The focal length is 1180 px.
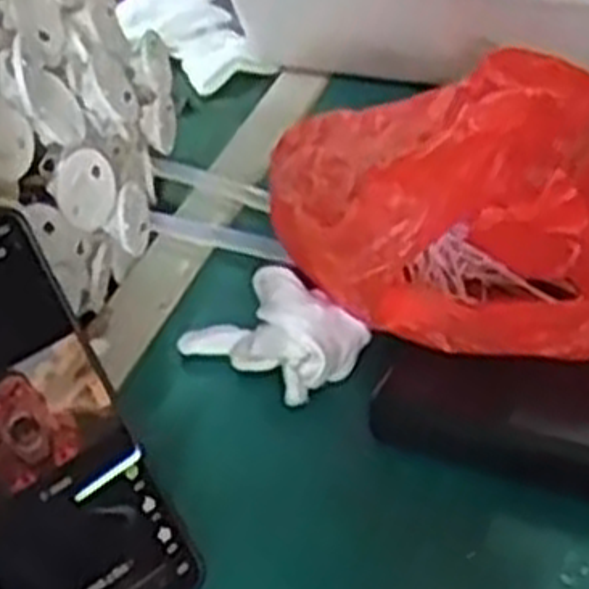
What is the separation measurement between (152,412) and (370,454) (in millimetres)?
129

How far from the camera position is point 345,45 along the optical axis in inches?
36.39

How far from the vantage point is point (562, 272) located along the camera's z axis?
599 mm

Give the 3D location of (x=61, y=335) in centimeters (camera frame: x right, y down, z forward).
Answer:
(-8.6, 1.6, 44.6)

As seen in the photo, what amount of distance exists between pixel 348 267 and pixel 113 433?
14.7cm

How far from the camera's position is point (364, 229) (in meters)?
0.554

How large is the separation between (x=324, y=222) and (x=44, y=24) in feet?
0.578

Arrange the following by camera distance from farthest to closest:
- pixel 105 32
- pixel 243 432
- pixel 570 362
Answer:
pixel 105 32 > pixel 243 432 > pixel 570 362

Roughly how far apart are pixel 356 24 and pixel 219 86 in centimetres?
11.6

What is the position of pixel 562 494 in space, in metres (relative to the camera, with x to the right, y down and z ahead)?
(0.116, 0.087, 0.499)

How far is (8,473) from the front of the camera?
1.398ft

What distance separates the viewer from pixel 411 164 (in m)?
0.535

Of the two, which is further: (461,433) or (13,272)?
(461,433)

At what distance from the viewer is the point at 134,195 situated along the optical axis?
63.8cm

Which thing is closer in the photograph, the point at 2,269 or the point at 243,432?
the point at 2,269

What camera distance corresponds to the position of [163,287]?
67.6cm

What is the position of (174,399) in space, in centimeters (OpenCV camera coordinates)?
(-6.1, 5.4, 60.6)

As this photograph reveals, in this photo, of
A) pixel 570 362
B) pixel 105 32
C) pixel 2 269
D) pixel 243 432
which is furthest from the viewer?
pixel 105 32

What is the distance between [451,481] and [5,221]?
0.222 meters

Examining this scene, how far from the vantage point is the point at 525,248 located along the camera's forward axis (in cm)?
59.6

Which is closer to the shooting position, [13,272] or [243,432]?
[13,272]

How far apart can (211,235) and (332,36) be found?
10.77 inches

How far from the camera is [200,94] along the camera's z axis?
92.3 cm
